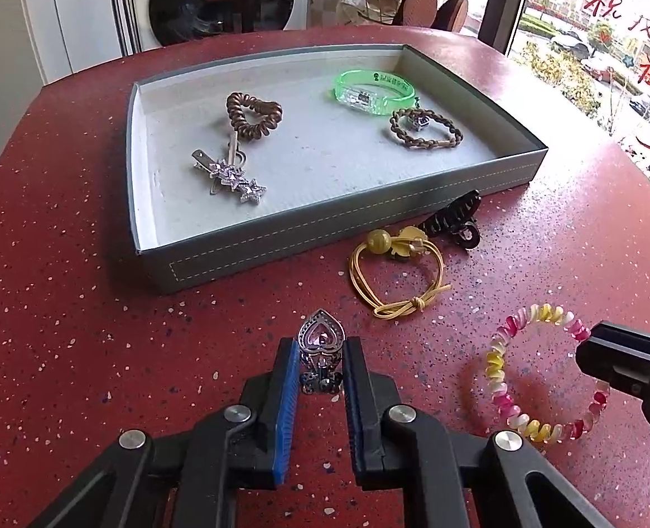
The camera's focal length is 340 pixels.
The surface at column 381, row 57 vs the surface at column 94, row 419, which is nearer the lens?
surface at column 94, row 419
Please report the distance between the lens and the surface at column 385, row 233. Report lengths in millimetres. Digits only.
185
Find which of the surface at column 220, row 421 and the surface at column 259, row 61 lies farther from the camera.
surface at column 259, row 61
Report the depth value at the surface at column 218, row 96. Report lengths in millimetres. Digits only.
282
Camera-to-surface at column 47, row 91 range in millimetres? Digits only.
323
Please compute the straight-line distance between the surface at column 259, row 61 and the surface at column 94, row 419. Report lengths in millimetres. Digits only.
310
